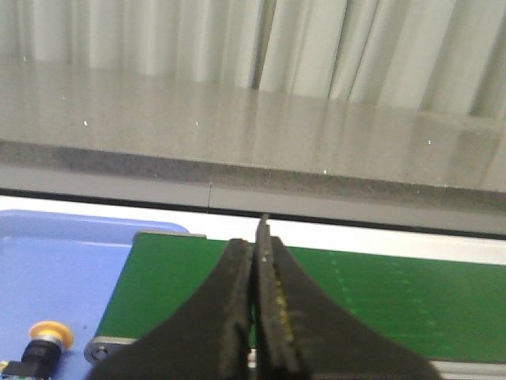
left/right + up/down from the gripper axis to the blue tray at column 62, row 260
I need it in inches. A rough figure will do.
left: 9in, then down: 7in
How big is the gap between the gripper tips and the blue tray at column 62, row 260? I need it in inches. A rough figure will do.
17in
